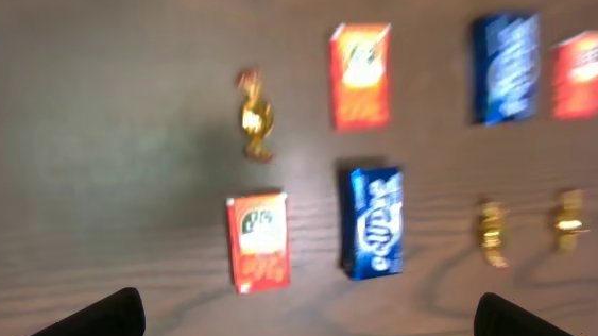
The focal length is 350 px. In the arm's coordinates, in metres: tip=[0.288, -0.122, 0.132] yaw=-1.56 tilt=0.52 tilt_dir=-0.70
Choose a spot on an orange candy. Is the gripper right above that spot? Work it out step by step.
Orange candy: at (258, 240)
Spot straight below the gripper: (242, 225)
Offset right in the image ≈ 0.011 m
Offset up in the image ≈ -0.010 m
Image right, in the arm's axes = (cos(yaw), sin(yaw)) = (cos(-1.56), sin(-1.56)) = (0.011, -1.000)
Image up, in the arm's axes = (-sin(yaw), cos(yaw)) = (1.000, 0.011)
Move = offset right × image right + offset up × image up = 0.011 × (0.011, -1.000) + (-0.010) × (1.000, 0.011) = (-0.010, -0.011) m
Goal = tip + move = (0.288, -0.122) + (-0.010, -0.011) = (0.278, -0.133) m
Length of the move = √((-0.010)² + (-0.011)²) = 0.015 m
Lined up (within 0.02 m)? 0.015 < 0.02, so yes
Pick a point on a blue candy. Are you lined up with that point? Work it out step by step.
Blue candy: at (373, 219)
Spot straight below the gripper: (242, 225)
Offset right in the image ≈ 0.084 m
Offset up in the image ≈ 0.004 m
Image right, in the arm's axes = (cos(yaw), sin(yaw)) = (cos(-1.56), sin(-1.56)) = (0.011, -1.000)
Image up, in the arm's axes = (-sin(yaw), cos(yaw)) = (1.000, 0.011)
Move = offset right × image right + offset up × image up = 0.084 × (0.011, -1.000) + 0.004 × (1.000, 0.011) = (0.005, -0.084) m
Goal = tip + move = (0.288, -0.122) + (0.005, -0.084) = (0.293, -0.206) m
Length of the move = √(0.005² + (-0.084)²) = 0.084 m
Lined up (within 0.02 m)? 0.084 ≥ 0.02, so no
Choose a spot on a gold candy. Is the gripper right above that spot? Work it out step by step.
Gold candy: at (254, 116)
Spot straight below the gripper: (242, 225)
Offset right in the image ≈ 0.009 m
Offset up in the image ≈ 0.070 m
Image right, in the arm's axes = (cos(yaw), sin(yaw)) = (cos(-1.56), sin(-1.56)) = (0.011, -1.000)
Image up, in the arm's axes = (-sin(yaw), cos(yaw)) = (1.000, 0.011)
Move = offset right × image right + offset up × image up = 0.009 × (0.011, -1.000) + 0.070 × (1.000, 0.011) = (0.070, -0.008) m
Goal = tip + move = (0.288, -0.122) + (0.070, -0.008) = (0.358, -0.130) m
Length of the move = √(0.070² + (-0.008)²) = 0.070 m
Lined up (within 0.02 m)? 0.070 ≥ 0.02, so no
